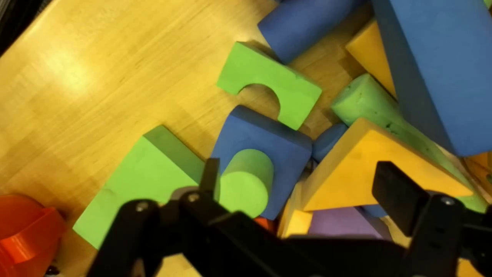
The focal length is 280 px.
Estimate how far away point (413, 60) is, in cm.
14.6
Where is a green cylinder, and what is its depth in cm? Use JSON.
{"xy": [246, 192], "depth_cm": 19.4}
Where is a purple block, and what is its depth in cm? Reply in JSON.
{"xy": [342, 221], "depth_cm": 24.0}
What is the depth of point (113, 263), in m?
0.079
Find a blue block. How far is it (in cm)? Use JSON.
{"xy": [265, 146], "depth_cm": 22.9}
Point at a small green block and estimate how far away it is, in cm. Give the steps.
Position in the image: (276, 77)
Edges: (225, 62), (311, 109)
Size in the image = √((311 - 225)² + (109 - 62)²) = 98 px
Physical size ≈ 7.4 cm
Depth = focal length × physical size / size in the image = 280 × 7.4 / 98 = 21.1 cm
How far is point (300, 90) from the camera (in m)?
0.209
